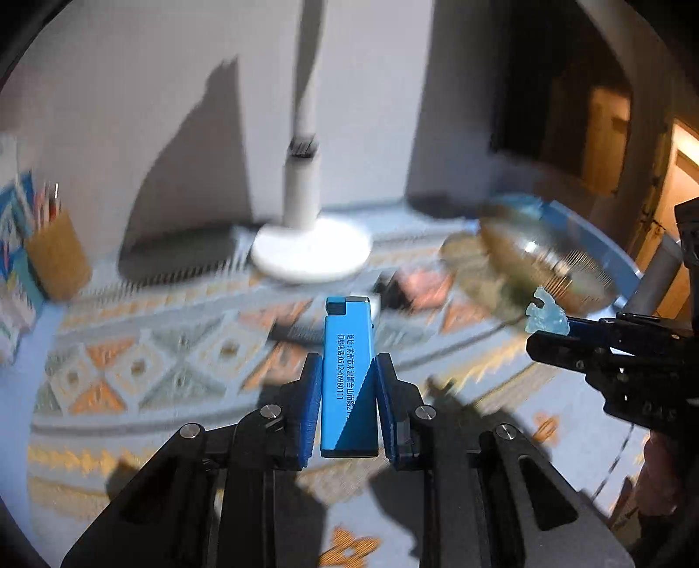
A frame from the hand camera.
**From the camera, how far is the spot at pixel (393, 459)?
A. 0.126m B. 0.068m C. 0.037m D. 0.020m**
B

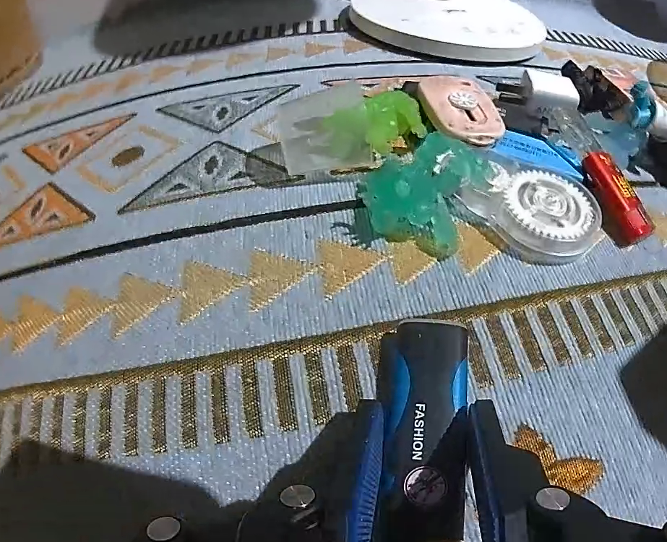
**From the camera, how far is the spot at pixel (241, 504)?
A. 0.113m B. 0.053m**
A

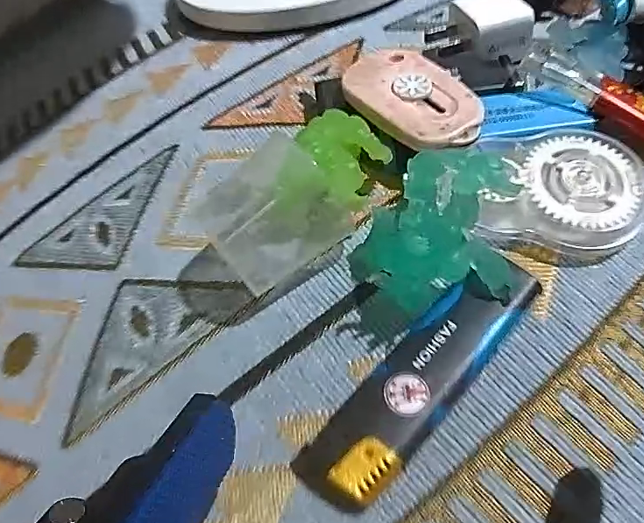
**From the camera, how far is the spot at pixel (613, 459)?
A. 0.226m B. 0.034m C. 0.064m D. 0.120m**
D

